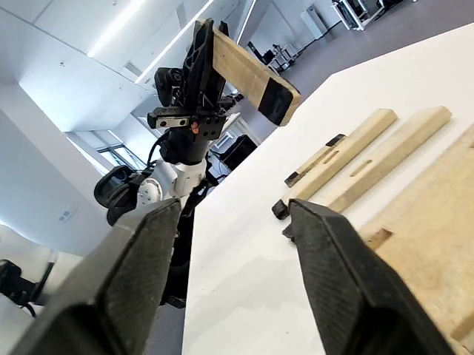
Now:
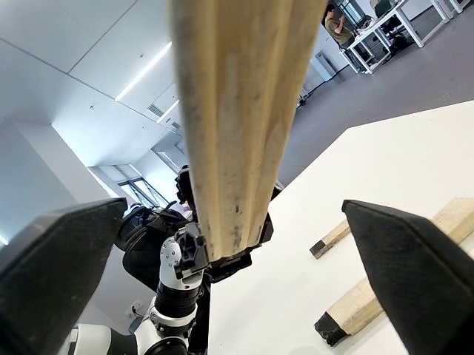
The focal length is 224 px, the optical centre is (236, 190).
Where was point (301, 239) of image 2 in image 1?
[278, 177]
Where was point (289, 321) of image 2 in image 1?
[262, 240]
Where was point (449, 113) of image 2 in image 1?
[427, 44]
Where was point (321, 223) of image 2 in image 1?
[298, 160]
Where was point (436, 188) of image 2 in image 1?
[405, 109]
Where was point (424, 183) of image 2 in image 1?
[395, 107]
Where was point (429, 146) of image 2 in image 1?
[404, 76]
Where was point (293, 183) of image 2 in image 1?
[275, 132]
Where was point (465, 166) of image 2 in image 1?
[434, 86]
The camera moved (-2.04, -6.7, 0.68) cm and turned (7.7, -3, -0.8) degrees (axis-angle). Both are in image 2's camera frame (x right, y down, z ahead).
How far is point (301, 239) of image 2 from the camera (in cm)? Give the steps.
Same point in image 1: (278, 177)
Lens distortion: small
Without the rotation = (278, 177) rotated by (-7.7, 3, 0.8) degrees = (290, 208)
Shift in y = 208 − 239 = -31 px
Pixels from centre = 208 − 190 = 18 px
Depth = (focal length × move down − pixels from centre × move ahead) ÷ shift = (224 × (-6.7) − 18 × 0.68) ÷ (-31) = (-1500.8 − 12.24) ÷ (-31) = -1513.04 ÷ (-31) = 48.8 cm
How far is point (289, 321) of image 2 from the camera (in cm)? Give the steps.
Same point in image 1: (262, 240)
Lens distortion: small
Without the rotation = (262, 240) rotated by (-7.7, 3, 0.8) degrees = (274, 274)
Shift in y = 274 − 321 = -47 px
Pixels from centre = 274 − 190 = 84 px
Depth = (focal length × move down − pixels from centre × move ahead) ÷ shift = (224 × (-6.7) − 84 × 0.68) ÷ (-47) = (-1500.8 − 57.12) ÷ (-47) = -1557.92 ÷ (-47) = 33.1 cm
